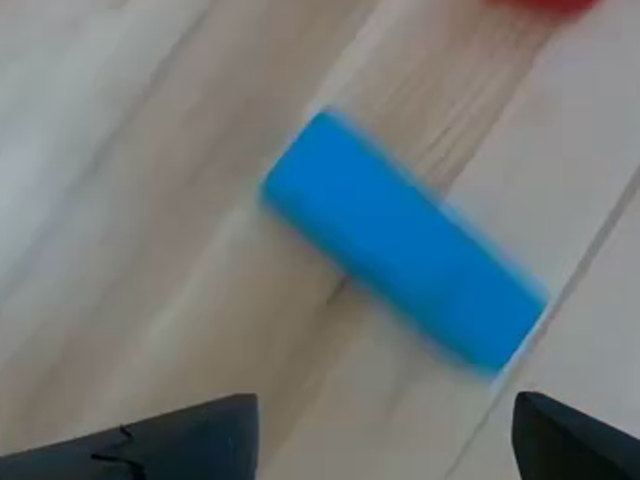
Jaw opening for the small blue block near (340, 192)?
0.026 metres

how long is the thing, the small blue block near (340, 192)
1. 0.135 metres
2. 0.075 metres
2

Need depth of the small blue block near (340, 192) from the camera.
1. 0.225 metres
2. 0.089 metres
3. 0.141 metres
3

